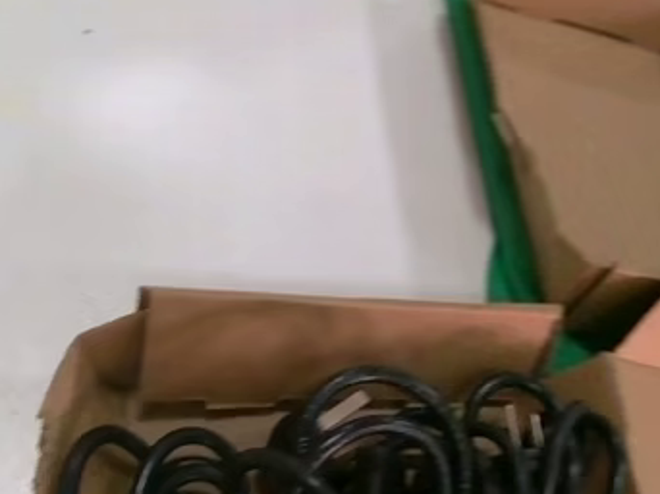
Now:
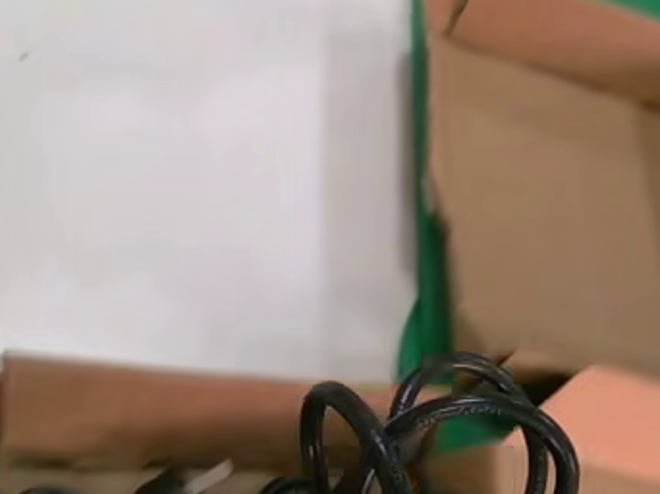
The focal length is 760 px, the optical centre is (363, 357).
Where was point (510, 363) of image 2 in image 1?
[613, 276]
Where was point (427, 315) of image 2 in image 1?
[509, 254]
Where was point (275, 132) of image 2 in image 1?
[335, 92]
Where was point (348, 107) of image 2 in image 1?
[399, 66]
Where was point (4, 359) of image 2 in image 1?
[143, 294]
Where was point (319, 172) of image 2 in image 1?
[383, 127]
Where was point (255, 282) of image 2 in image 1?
[342, 232]
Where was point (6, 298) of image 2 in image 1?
[108, 258]
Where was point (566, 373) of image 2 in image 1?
out of view
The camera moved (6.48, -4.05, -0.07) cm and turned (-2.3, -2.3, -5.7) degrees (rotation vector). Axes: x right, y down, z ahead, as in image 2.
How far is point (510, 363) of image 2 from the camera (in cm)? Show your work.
Match in image 1: (613, 276)
Lens distortion: small
Without the rotation = (613, 276) rotated by (2.3, 2.3, 5.7) degrees = (657, 271)
Disparity in x = 657 - 510 = 147 px
Pixels from centre = 657 - 363 = 294 px
Depth = (focal length × move right - pixels from centre × move ahead) / disparity = (760 × 6.48 - 294 × (-0.07)) / 147 = (4924.8 - (-20.58)) / 147 = 4945.38 / 147 = 33.6 cm
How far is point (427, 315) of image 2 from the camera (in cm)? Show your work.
Match in image 1: (509, 254)
Lens distortion: small
Without the rotation = (509, 254) rotated by (2.3, 2.3, 5.7) degrees = (553, 239)
Disparity in x = 553 - 427 = 126 px
Pixels from centre = 553 - 363 = 190 px
Depth = (focal length × move right - pixels from centre × move ahead) / disparity = (760 × 6.48 - 190 × (-0.07)) / 126 = (4924.8 - (-13.3)) / 126 = 4938.1 / 126 = 39.2 cm
